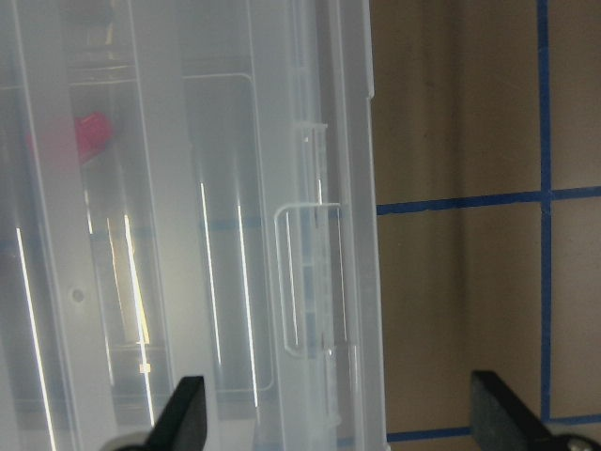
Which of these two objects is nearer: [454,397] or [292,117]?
[292,117]

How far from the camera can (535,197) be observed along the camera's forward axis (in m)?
0.42

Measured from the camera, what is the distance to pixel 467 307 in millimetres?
434

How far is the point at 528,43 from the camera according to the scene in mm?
399

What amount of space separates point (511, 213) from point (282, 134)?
0.931ft

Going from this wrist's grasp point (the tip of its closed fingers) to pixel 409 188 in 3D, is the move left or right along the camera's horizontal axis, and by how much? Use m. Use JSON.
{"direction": "right", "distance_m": 0.089}

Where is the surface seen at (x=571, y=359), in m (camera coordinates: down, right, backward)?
(0.140, 0.272, -0.443)

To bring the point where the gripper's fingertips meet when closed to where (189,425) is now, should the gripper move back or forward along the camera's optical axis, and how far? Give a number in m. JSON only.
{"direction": "back", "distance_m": 0.035}

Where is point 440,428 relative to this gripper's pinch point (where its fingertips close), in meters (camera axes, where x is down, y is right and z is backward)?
(0.156, 0.130, -0.293)

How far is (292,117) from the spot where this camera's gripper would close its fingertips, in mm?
141

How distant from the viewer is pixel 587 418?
17.83 inches

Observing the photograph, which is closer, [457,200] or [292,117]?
[292,117]

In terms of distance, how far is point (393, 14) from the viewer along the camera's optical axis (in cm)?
39.5

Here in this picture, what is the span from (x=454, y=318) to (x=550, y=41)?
27.7 centimetres

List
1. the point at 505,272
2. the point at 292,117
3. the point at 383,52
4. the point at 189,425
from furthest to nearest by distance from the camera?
the point at 505,272, the point at 383,52, the point at 292,117, the point at 189,425

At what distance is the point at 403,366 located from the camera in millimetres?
443

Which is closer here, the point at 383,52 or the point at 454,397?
the point at 383,52

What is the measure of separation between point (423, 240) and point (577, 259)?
6.16 inches

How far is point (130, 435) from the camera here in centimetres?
29.1

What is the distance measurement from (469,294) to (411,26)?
26.2cm

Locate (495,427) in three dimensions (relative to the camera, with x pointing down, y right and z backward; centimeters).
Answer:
(6.0, 5.5, -12.6)

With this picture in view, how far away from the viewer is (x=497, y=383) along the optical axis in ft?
0.44

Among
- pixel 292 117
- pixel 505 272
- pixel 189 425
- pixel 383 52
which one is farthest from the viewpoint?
pixel 505 272

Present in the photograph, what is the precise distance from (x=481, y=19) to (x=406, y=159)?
0.14 meters

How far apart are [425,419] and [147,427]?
282mm

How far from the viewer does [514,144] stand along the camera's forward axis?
41.2 centimetres

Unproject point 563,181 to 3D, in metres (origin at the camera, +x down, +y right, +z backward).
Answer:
(-0.039, 0.248, -0.417)
